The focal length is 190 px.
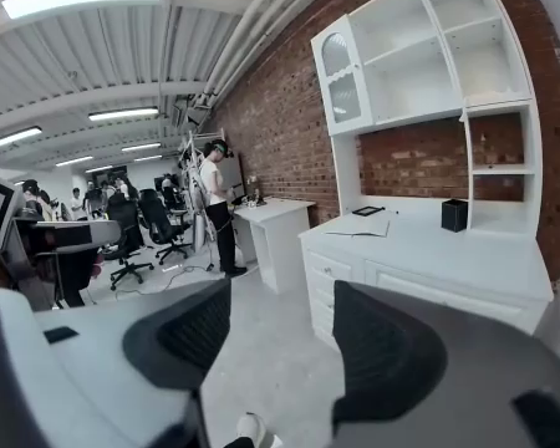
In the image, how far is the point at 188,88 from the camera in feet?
8.511

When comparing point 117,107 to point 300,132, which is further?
point 117,107

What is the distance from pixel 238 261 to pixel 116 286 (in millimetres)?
1780

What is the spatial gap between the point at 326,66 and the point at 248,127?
1.828 meters

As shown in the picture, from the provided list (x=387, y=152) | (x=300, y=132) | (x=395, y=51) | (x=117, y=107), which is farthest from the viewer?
(x=117, y=107)

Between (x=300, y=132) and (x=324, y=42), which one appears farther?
(x=300, y=132)

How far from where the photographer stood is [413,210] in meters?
0.989

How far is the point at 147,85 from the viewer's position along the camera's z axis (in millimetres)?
2207

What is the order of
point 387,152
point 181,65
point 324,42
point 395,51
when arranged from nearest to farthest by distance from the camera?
point 395,51 < point 324,42 < point 387,152 < point 181,65

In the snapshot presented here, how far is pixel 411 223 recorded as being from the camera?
2.778 ft

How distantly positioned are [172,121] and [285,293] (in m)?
4.436

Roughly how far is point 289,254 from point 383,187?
0.986 meters

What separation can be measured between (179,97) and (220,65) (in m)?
1.990

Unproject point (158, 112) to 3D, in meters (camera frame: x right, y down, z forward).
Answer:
(-2.276, -1.980, 2.716)

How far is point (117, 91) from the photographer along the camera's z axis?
1999 millimetres

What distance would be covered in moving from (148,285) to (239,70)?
308.6 cm

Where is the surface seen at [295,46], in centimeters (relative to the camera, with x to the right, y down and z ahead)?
(15.4, -166.6, 130.1)

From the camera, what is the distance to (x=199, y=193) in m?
1.881

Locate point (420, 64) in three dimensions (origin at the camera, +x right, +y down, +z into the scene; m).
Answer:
(0.754, -0.806, 0.628)

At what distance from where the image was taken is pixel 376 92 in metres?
0.780

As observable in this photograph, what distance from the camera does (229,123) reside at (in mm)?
2944

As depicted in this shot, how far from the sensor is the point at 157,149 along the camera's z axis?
4.011 m
